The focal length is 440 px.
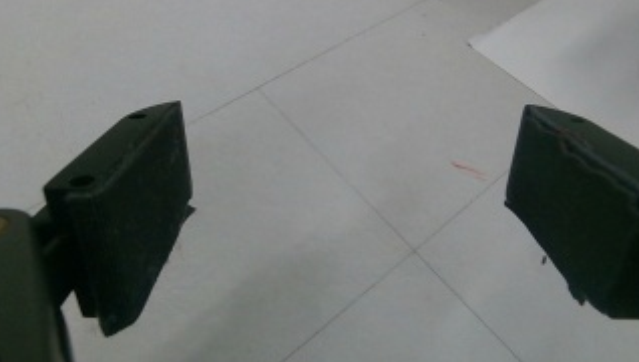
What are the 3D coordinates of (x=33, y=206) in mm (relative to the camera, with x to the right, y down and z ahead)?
(-95, 8, 144)

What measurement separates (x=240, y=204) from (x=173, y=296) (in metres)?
0.037

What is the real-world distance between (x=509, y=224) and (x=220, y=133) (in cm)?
11.0

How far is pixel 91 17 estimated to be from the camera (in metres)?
0.195

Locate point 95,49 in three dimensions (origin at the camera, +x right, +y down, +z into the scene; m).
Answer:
(-0.096, -0.057, 0.185)

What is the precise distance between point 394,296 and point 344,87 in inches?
3.51

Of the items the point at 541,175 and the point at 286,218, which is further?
the point at 286,218

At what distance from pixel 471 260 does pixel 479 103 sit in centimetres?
7.2

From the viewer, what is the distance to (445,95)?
7.24 inches

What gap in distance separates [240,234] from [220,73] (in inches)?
2.96

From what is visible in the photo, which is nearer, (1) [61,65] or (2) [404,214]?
(2) [404,214]

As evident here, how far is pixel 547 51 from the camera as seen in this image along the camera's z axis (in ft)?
0.664

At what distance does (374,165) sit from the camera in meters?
0.162

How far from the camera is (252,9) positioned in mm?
206

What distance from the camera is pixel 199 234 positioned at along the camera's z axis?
0.470ft

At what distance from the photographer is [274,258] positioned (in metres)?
0.141

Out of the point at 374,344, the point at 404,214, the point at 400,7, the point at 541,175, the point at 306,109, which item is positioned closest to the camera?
the point at 541,175

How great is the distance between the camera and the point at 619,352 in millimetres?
132

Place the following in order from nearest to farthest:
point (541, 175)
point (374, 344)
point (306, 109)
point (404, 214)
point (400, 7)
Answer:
point (541, 175) → point (374, 344) → point (404, 214) → point (306, 109) → point (400, 7)

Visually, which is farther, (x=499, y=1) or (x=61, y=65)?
(x=499, y=1)

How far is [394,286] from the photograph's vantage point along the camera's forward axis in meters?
0.139

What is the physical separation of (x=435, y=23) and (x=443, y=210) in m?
0.103

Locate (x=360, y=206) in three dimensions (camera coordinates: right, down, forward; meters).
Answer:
(0.014, 0.009, 0.153)
